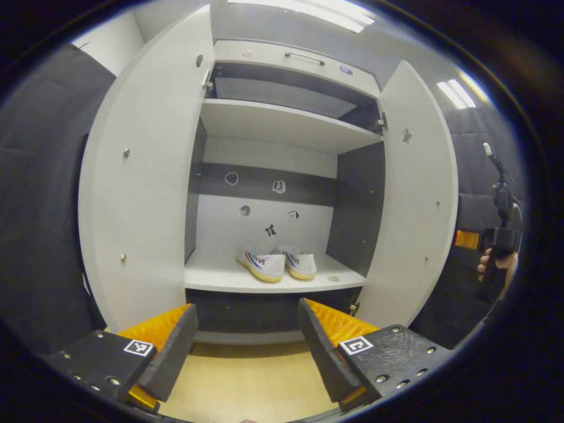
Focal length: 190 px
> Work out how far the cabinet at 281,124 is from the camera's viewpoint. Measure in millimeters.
512 mm
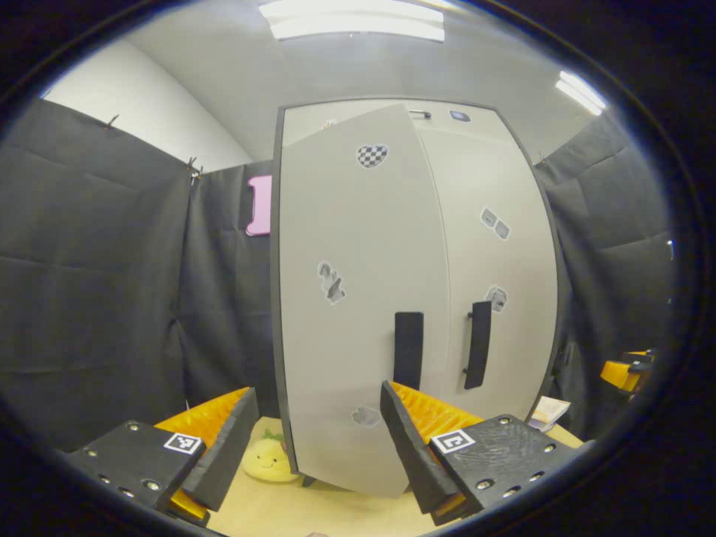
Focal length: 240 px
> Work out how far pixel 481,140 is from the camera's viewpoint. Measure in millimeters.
404 mm
